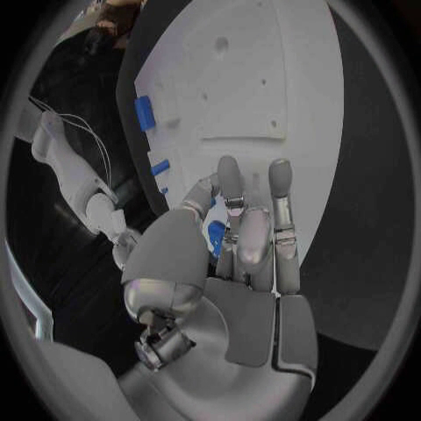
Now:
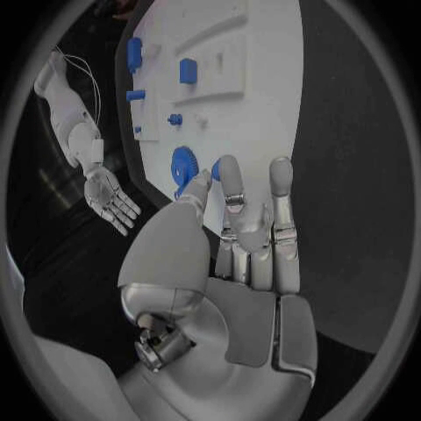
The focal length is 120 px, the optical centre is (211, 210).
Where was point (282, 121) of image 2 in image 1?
[303, 234]
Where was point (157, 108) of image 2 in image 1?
[184, 179]
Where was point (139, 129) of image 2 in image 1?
[165, 190]
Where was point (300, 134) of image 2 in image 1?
[314, 240]
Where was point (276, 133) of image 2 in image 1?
[297, 239]
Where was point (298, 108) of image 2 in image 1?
[316, 228]
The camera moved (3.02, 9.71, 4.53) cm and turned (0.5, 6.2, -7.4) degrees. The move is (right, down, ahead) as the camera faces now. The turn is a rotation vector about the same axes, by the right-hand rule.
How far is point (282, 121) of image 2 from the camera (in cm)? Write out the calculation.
In image 1: (303, 234)
Lens distortion: too large to triangulate
Depth ≈ 8.1 cm
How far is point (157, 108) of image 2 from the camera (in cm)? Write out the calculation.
In image 1: (184, 179)
Lens distortion: too large to triangulate
Depth ≈ 17.9 cm
